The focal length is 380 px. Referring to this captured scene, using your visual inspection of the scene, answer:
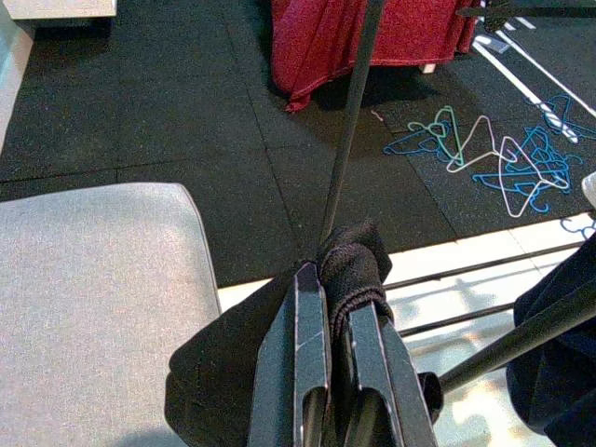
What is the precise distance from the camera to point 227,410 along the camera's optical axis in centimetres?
11.5

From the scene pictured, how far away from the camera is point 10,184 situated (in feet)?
3.35

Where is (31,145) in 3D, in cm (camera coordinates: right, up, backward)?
(-80.4, 22.2, -111.7)

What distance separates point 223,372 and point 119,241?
0.49 m

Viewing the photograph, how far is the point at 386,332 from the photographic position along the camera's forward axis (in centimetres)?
7.8

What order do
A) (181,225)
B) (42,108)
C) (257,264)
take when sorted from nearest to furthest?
(181,225)
(257,264)
(42,108)

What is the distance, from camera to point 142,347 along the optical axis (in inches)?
17.86

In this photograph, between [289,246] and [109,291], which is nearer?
[109,291]

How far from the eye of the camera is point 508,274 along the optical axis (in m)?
1.04

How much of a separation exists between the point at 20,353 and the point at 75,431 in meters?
0.12

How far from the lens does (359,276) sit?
0.284 feet

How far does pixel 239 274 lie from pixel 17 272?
1.611 ft

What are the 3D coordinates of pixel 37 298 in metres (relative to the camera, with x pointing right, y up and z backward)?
(-0.335, -0.099, -0.477)

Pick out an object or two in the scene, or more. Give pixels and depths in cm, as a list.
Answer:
- grey upholstered seat (84, 299): 48.2 cm

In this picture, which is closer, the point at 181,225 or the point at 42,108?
the point at 181,225

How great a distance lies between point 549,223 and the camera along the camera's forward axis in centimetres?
116.7

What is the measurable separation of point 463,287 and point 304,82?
2.766 feet

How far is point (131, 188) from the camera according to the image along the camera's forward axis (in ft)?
2.04
